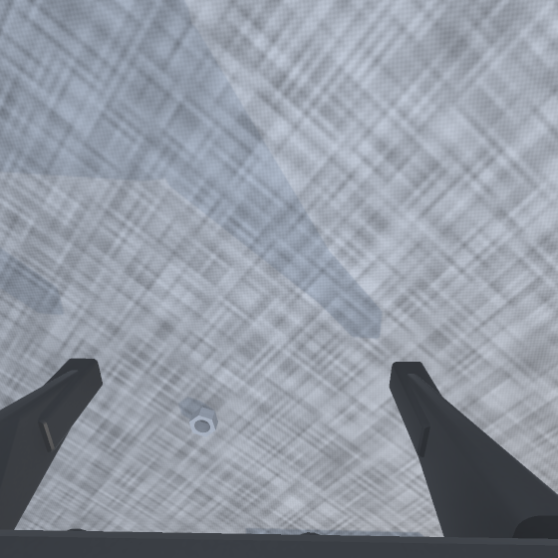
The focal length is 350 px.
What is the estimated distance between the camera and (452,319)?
0.122 meters

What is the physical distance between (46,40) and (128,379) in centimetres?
11.6

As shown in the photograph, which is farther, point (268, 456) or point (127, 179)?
point (268, 456)

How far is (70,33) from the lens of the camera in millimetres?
99

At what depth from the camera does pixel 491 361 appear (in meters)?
0.127

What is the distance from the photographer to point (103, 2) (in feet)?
0.314

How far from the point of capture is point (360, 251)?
11.6cm

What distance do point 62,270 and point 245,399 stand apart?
3.28 inches

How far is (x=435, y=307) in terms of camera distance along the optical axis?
0.396ft

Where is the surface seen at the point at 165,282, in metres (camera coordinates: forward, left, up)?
(0.124, 0.040, -0.001)

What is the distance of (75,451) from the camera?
0.515 feet

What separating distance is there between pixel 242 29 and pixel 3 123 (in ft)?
0.259

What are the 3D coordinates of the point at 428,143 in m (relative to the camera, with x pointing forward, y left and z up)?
(0.103, -0.044, 0.040)

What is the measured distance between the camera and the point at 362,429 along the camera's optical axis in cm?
14.2

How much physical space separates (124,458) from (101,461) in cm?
1.1

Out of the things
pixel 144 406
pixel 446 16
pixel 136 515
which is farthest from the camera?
pixel 136 515

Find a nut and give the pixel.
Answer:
(202, 425)

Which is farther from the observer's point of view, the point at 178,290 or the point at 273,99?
the point at 178,290
